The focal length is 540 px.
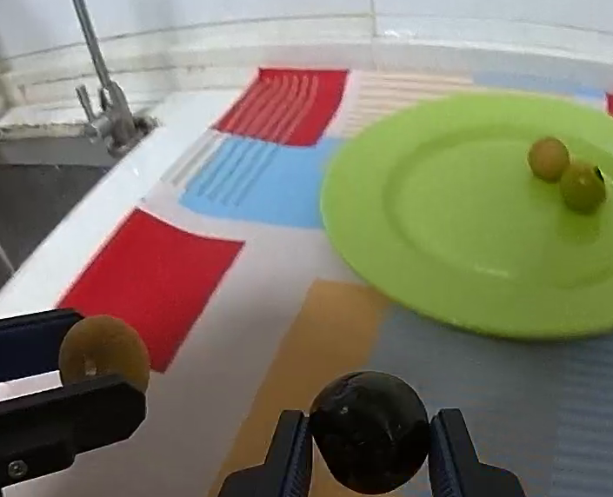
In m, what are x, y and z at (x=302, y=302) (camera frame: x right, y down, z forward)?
(-0.002, 0.027, 0.264)

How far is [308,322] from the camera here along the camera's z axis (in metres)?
0.254

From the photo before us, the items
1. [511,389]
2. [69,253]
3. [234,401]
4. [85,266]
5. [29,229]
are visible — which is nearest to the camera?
[511,389]

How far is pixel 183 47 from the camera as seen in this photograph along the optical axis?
0.486 m

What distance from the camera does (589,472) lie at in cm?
17.0

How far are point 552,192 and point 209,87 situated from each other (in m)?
0.339

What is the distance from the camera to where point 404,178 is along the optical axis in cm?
31.5

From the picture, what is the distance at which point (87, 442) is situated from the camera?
0.115 metres

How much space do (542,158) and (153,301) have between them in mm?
235

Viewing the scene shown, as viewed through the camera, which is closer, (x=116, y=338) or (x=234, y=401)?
(x=116, y=338)

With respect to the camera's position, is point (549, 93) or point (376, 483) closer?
point (376, 483)

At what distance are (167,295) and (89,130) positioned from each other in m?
0.229

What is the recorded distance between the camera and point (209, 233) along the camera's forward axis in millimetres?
320

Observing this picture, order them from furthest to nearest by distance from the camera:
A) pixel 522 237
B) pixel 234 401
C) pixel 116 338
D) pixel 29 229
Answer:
pixel 29 229, pixel 522 237, pixel 234 401, pixel 116 338

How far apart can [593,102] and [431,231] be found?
0.601 feet

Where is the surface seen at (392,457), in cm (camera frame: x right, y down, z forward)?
(1.8, 4.4, 10.7)

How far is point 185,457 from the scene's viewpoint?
8.25 inches

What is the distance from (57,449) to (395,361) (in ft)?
0.516

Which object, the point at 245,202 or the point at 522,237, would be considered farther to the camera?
the point at 245,202

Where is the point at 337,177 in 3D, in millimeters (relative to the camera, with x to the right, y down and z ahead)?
(18, -41, 308)

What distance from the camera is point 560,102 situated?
0.333 m

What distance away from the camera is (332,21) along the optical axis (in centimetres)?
42.4

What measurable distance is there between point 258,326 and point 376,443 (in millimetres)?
156
